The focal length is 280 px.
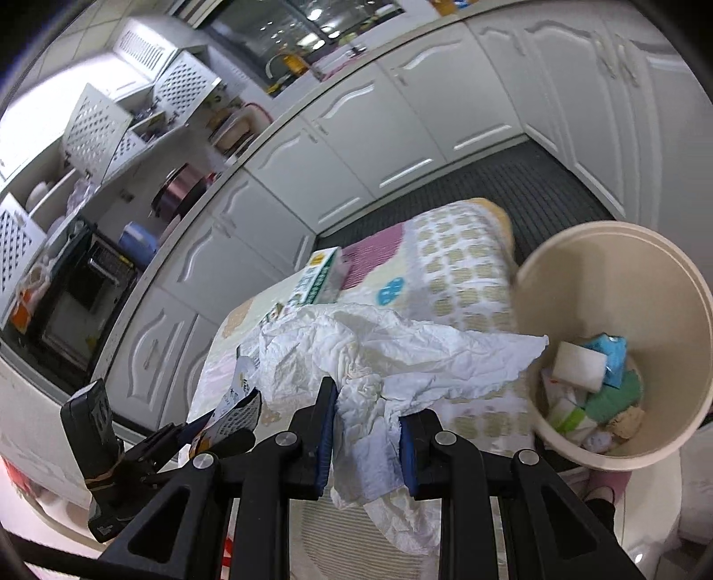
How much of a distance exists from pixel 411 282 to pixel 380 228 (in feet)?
3.833

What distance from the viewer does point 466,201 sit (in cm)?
29.7

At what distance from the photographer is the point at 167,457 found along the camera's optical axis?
183mm

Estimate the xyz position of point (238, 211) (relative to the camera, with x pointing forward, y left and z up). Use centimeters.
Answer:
(119.8, 59.6, 52.1)

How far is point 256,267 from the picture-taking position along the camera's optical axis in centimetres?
120.7

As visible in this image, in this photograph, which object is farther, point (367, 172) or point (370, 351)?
point (367, 172)

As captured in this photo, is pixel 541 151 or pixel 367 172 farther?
pixel 367 172

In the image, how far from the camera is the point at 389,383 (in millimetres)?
109

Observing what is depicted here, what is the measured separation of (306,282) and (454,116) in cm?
123.7

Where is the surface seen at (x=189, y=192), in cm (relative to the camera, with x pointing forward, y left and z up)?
(105.6, 83.1, 61.1)

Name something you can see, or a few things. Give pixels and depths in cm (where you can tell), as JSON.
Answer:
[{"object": "dark floor mat", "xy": [534, 188], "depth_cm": 84.6}, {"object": "beige trash bin", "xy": [669, 277]}, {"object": "crumpled white paper towel", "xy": [383, 357], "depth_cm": 13.1}]

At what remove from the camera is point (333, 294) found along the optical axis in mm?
335

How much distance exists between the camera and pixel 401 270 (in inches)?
11.42

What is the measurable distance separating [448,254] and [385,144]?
121.3cm

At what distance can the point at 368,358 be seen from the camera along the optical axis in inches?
5.13

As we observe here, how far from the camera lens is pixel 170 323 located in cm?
79.2

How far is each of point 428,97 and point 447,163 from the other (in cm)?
37.6

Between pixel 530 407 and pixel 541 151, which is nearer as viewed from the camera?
pixel 530 407
